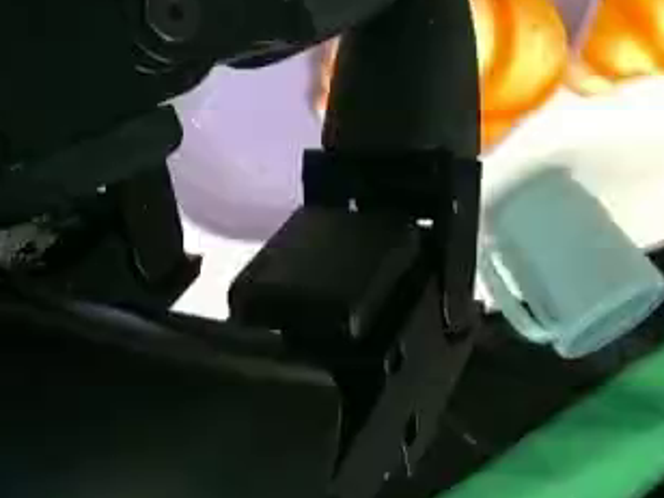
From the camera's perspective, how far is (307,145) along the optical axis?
36.6cm

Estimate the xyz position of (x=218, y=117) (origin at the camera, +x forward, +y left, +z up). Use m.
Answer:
(0.328, 0.044, 0.051)

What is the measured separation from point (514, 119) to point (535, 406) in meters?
0.710

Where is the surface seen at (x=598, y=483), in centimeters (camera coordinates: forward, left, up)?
(109.1, -34.0, -30.0)

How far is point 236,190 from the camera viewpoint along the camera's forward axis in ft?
1.162

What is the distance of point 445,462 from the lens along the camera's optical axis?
3.034 ft

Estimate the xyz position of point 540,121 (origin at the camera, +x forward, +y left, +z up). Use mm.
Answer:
(464, -116, 71)

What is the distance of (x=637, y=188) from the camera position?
621mm

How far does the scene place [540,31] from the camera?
1.025 ft

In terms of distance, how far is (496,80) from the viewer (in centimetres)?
31.5

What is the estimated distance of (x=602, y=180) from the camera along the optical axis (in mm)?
577

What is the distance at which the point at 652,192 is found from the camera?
25.36 inches

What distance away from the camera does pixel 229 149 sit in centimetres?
34.3

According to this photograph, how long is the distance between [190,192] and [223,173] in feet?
0.070
